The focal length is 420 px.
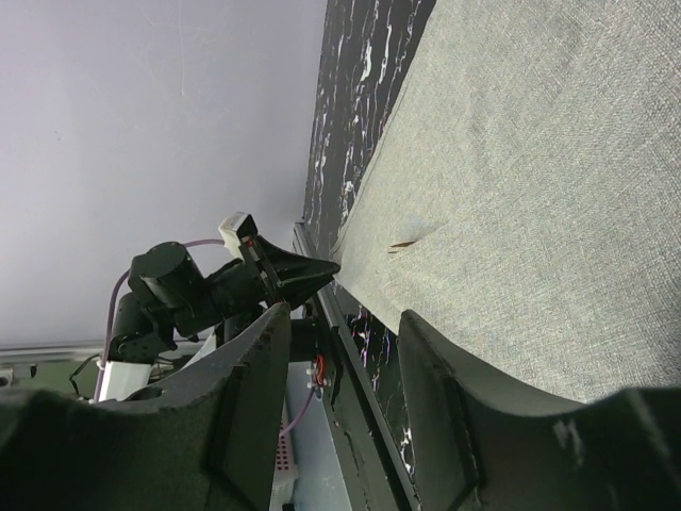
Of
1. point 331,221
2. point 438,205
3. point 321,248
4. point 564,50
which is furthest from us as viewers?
point 321,248

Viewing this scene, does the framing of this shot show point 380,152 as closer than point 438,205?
No

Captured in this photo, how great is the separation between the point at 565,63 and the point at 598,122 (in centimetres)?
3.7

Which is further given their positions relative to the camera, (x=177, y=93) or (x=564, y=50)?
(x=177, y=93)

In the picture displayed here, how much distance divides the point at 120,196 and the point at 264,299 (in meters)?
0.412

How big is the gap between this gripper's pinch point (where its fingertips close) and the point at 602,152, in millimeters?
127

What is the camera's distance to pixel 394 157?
37.5cm

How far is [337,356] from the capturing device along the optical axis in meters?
0.536

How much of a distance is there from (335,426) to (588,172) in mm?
453

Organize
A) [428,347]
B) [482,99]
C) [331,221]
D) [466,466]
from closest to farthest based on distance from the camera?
[466,466]
[428,347]
[482,99]
[331,221]

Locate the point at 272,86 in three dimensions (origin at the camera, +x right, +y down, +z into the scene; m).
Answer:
(-0.122, -0.294, 0.705)

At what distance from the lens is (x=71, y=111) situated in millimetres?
661

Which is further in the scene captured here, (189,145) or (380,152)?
(189,145)

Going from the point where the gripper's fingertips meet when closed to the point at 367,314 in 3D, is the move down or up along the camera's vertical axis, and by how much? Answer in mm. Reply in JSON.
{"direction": "down", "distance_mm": 39}

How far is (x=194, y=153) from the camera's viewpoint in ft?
2.407

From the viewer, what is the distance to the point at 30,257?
76.9 centimetres

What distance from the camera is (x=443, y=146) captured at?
0.292 m

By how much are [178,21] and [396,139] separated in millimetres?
475

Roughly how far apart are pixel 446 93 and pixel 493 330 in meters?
0.166

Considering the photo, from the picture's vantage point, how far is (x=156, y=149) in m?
0.717

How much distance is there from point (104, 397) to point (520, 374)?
495mm

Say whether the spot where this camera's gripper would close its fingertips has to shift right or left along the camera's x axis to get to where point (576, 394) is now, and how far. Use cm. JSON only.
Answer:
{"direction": "right", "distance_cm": 9.7}

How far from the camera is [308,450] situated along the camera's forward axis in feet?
2.347

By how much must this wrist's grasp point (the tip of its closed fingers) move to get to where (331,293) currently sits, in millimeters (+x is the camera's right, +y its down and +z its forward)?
(-17, 27, 436)

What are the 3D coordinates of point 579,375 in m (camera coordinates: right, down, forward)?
(0.096, 0.047, 0.170)

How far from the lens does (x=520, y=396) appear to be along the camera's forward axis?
7.0 cm

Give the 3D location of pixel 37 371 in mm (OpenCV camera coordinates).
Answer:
(-647, 234, 868)
